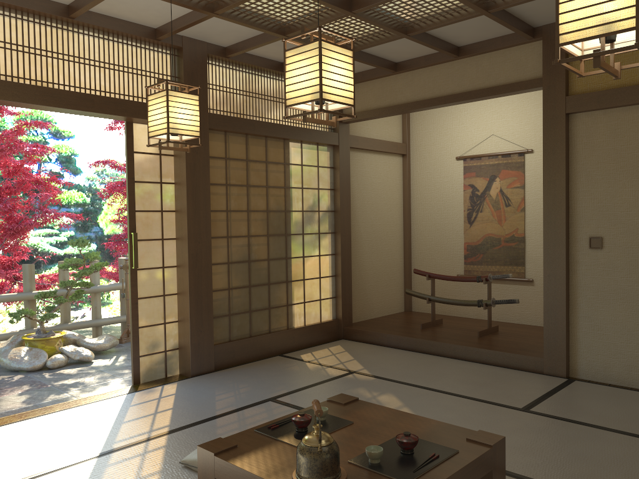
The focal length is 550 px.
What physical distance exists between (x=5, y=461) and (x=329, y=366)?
9.00 ft

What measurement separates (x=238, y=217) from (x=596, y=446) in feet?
11.6

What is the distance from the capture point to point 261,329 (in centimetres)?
562

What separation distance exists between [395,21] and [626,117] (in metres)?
1.98

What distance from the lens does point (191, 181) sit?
4.88 meters

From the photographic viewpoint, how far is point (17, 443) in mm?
3454

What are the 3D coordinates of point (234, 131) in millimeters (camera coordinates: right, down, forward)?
(-809, -1023, 5259)

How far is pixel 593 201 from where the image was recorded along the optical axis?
455 centimetres

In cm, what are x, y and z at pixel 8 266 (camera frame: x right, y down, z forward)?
(-412, 35, 732)

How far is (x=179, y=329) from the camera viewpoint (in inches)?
197

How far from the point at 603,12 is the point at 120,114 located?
374cm

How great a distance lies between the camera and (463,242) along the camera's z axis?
22.5 feet

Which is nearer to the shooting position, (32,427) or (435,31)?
(32,427)

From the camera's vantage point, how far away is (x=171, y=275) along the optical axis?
196 inches

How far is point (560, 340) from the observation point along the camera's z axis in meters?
4.69

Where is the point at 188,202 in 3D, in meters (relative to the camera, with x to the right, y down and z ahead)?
(-1.15, -0.33, 4.86)

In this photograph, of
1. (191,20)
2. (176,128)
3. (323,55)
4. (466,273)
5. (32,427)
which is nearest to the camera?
(323,55)

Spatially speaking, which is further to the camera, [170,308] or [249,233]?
[249,233]

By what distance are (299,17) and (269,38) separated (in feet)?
1.32

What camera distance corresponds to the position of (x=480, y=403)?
4.07 meters

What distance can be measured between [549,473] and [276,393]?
2.12 m

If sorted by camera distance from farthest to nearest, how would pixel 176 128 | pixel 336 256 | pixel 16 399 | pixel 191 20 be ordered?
pixel 336 256 > pixel 16 399 > pixel 191 20 > pixel 176 128

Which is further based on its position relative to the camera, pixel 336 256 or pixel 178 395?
pixel 336 256
